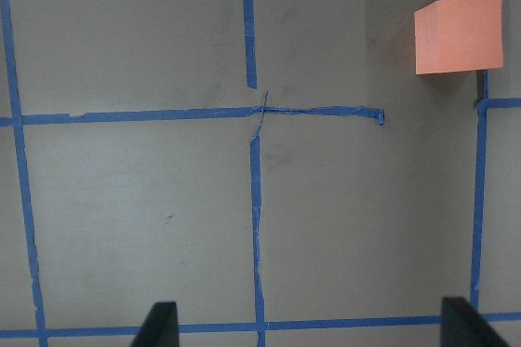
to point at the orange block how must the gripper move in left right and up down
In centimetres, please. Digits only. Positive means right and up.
14.6, 14.2
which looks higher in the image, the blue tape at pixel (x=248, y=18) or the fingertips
the blue tape at pixel (x=248, y=18)
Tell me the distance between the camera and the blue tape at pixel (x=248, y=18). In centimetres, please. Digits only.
43.0
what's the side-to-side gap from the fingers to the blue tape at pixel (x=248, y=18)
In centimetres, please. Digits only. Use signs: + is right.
-4.0
